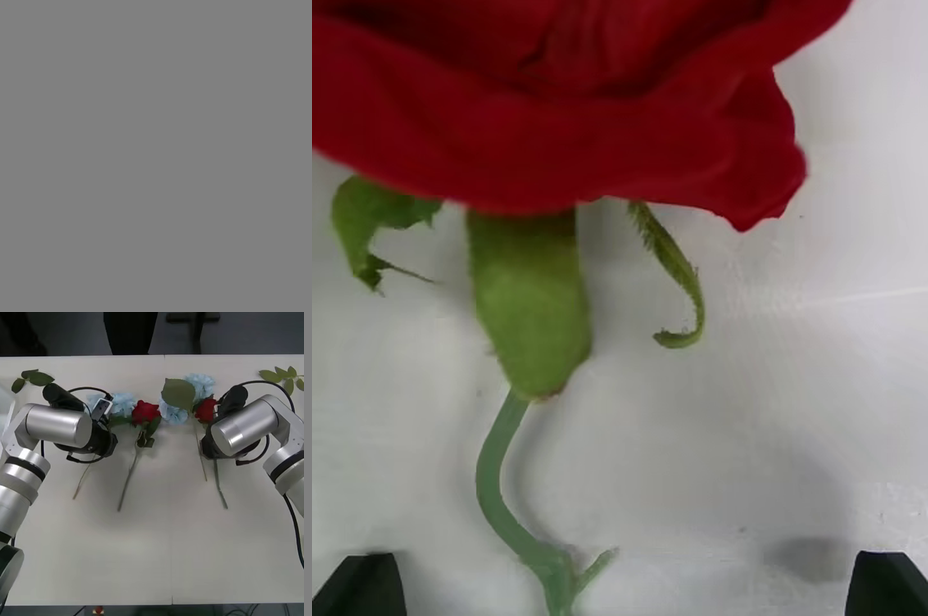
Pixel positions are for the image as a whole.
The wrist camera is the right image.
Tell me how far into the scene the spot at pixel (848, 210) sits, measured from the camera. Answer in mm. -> ~95 millimeters.
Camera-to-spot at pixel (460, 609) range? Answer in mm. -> ~102 millimeters.
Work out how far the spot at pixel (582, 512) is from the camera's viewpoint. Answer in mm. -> ~100 millimeters.
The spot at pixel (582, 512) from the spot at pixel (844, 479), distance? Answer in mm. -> ~54 millimeters.
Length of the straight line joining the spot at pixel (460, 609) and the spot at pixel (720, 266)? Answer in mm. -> ~88 millimeters.
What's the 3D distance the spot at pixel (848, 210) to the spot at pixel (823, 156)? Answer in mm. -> ~11 millimeters.
